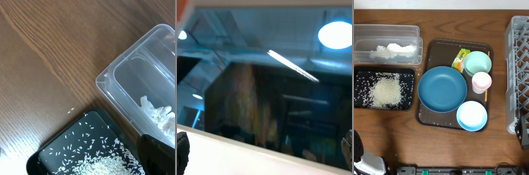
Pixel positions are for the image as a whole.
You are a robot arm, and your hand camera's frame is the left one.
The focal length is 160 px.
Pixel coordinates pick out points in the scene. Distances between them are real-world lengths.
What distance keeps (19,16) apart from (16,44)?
0.068 meters

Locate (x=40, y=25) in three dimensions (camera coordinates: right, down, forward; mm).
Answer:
(-109, -142, 353)

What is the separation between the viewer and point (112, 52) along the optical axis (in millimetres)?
365

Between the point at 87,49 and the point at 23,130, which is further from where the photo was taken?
the point at 87,49

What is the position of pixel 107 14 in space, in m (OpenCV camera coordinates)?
(0.045, -0.170, 0.374)

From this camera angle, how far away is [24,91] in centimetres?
33.3

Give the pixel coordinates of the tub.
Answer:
[139, 53]

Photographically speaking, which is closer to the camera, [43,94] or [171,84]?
[43,94]

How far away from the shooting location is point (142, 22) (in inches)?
15.01

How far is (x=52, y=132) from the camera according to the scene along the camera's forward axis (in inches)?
13.01

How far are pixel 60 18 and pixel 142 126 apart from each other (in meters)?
0.300

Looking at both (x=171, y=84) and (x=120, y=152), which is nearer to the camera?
(x=120, y=152)

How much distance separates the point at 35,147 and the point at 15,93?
12.5 centimetres

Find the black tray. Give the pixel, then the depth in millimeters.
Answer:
(90, 132), 336 millimeters

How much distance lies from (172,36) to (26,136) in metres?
0.396

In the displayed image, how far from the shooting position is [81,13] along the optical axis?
368 mm

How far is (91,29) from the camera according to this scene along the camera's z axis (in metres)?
0.366

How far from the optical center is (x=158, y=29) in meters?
0.381

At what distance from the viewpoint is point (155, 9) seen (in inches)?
15.28
